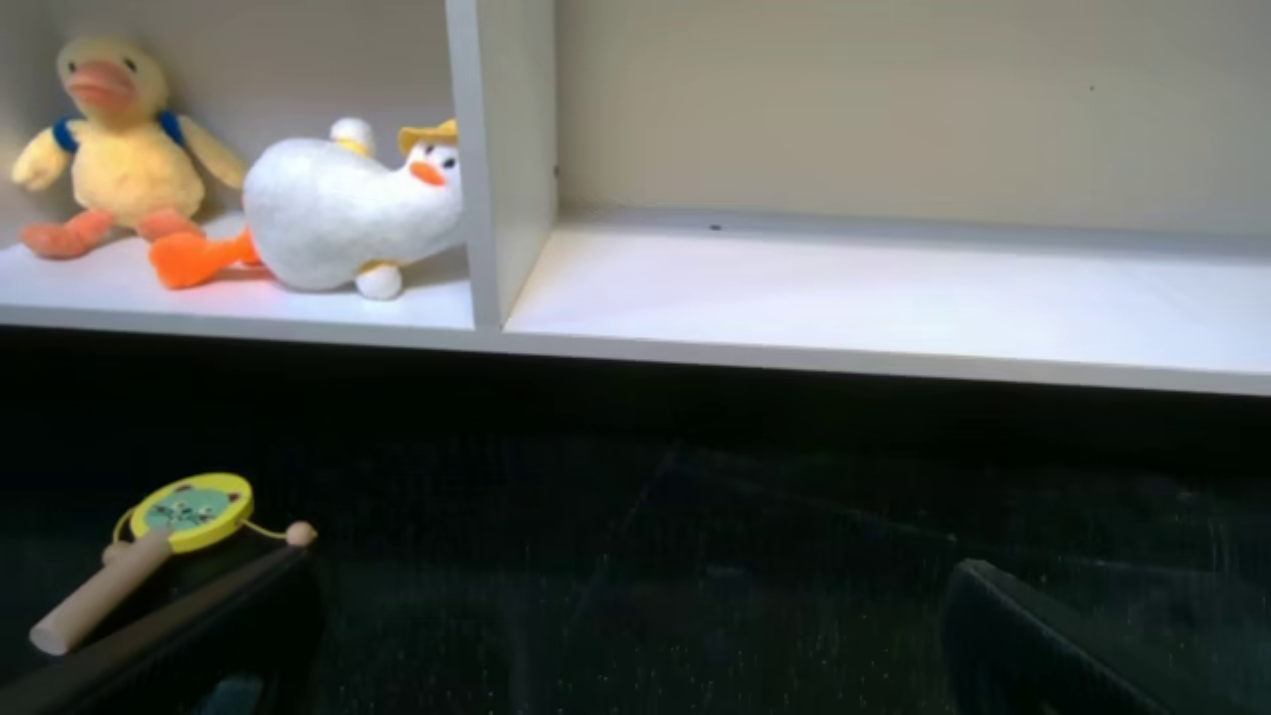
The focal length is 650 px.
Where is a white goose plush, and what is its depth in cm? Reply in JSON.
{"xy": [358, 209], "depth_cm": 31.3}
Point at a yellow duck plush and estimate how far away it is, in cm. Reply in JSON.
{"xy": [110, 147], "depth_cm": 37.8}
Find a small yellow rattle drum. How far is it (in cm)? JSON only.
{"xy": [171, 527], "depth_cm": 29.6}
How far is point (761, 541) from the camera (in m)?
0.32
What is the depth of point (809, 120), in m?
0.44
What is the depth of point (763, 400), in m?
0.43
